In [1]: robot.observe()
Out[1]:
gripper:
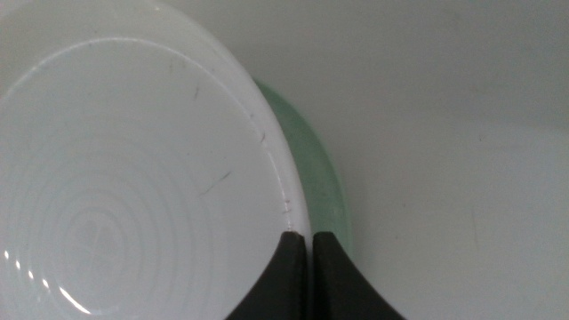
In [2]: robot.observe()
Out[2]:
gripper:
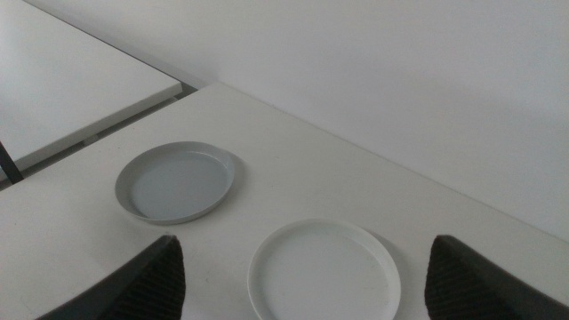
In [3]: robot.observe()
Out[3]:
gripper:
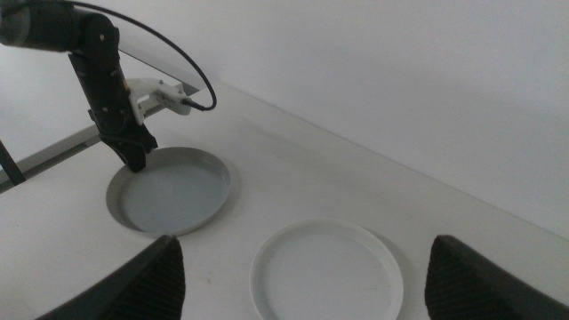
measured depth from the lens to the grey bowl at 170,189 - 644mm
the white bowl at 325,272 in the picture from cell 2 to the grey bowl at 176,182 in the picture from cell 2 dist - 286mm
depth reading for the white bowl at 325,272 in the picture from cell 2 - 529mm
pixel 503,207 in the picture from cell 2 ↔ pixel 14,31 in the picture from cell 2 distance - 1268mm
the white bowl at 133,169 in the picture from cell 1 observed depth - 146mm
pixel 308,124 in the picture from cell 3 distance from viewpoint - 776mm
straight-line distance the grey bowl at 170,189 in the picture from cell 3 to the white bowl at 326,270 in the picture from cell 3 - 282mm
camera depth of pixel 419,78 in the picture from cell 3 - 581mm
